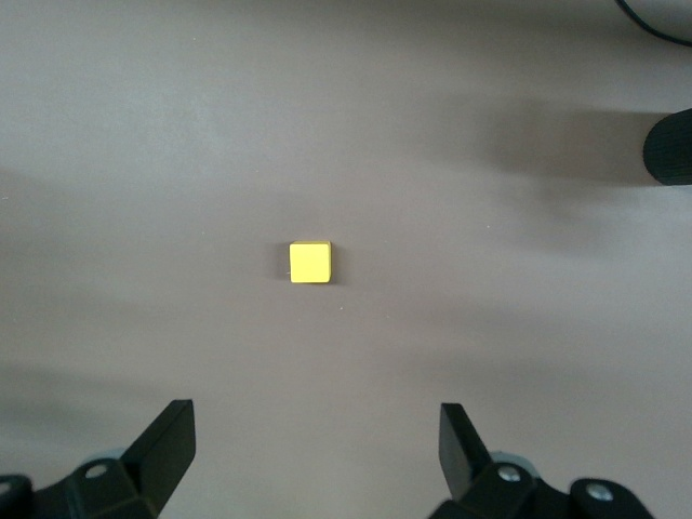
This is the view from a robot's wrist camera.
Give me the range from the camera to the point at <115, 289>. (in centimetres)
The camera is 59.5 centimetres from the point at <115, 289>.
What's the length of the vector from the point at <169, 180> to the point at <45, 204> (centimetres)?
18.0 centimetres or so.
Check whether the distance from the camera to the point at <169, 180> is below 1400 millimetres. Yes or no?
yes
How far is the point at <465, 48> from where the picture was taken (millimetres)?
Depth: 543 millimetres.
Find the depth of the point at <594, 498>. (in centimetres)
Depth: 9.3 centimetres.
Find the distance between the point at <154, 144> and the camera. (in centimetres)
About 56.5 centimetres from the camera.
